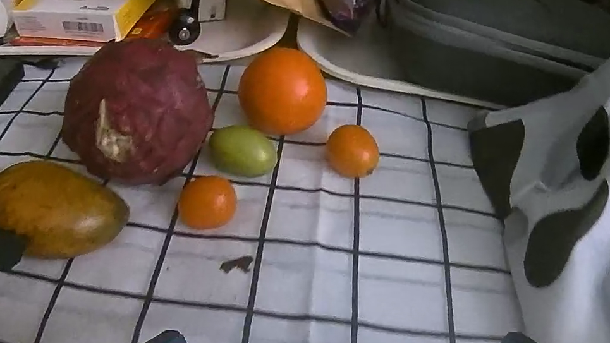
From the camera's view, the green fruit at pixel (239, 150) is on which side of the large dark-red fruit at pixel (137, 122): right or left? Right.
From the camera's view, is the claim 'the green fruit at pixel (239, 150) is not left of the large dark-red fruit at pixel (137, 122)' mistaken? No.
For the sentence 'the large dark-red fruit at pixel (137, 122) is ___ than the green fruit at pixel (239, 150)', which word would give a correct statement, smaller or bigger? Bigger.
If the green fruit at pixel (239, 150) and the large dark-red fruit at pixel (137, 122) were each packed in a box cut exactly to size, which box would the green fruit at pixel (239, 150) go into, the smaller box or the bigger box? The smaller box.
